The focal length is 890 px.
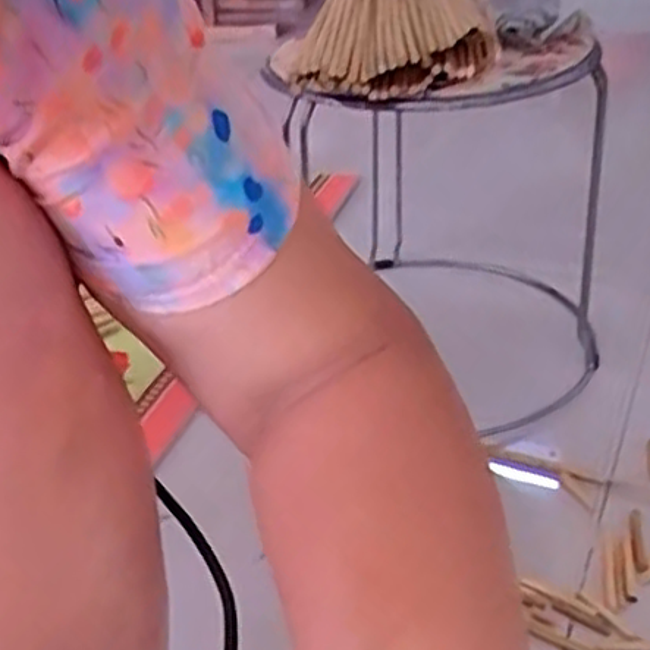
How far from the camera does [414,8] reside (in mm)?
778

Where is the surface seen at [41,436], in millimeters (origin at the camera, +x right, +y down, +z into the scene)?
(-80, 31, 248)

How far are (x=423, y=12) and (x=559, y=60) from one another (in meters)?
0.136

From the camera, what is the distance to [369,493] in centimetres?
25.5

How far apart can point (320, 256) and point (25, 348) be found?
98 millimetres

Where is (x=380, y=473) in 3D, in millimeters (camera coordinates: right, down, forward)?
(16, 43, 260)

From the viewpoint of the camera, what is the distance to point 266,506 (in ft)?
0.976

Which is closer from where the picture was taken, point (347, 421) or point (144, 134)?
point (144, 134)

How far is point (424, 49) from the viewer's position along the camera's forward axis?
2.181 ft

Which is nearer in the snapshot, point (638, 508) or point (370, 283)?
point (370, 283)

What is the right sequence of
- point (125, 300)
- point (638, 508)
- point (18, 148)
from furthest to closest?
1. point (638, 508)
2. point (125, 300)
3. point (18, 148)

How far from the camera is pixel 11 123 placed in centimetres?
21.5

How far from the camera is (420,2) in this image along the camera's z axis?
787 mm

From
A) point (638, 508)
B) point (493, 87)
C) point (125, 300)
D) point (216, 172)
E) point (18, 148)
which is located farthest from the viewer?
point (638, 508)

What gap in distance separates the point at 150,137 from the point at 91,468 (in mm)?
104

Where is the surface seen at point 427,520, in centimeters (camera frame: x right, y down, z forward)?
(2.9, 5.6, 25.4)

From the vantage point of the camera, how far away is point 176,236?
0.246 metres

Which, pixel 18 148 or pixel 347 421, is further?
pixel 347 421

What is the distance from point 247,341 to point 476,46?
0.527 metres

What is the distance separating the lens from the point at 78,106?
0.220 meters

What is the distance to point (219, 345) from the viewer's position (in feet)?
0.918

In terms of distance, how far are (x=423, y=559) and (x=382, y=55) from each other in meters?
0.520

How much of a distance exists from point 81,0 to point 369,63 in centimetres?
51.6
